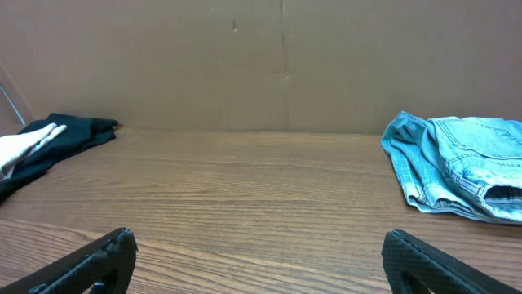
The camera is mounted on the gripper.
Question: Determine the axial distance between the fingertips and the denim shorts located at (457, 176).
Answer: Approx. 0.230 m.

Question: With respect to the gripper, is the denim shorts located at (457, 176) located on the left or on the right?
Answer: It's right for the denim shorts located at (457, 176).

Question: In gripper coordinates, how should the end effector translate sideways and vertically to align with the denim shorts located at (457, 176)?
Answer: It's 0.262 m right and 0.110 m down in the gripper's frame.

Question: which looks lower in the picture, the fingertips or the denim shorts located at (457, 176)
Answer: The fingertips are lower in the picture.

